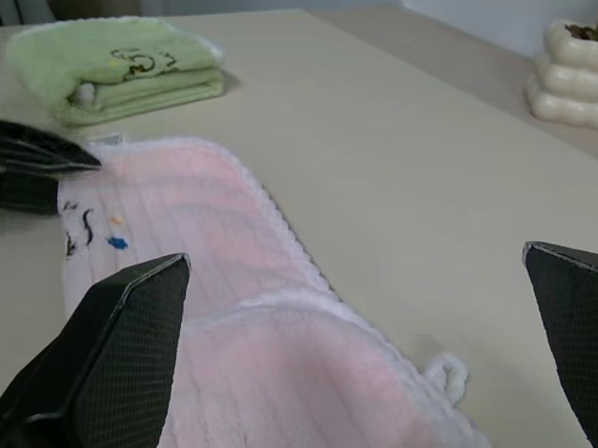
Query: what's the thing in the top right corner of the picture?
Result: A white ridged pot, partly in view
Query: Does point (169, 213) lie farther from the camera than the towel at (258, 349)? Write 1 for yes and 0 for no.
Result: 1
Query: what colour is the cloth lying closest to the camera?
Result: It's pink with a white edge.
Query: Depth of point (78, 236) from the viewer in cm? Roughly is fine. Don't use digits.
Result: twenty-seven centimetres
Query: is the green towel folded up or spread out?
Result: Folded up
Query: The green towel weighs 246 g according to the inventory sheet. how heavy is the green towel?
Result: The green towel weighs 246 g.
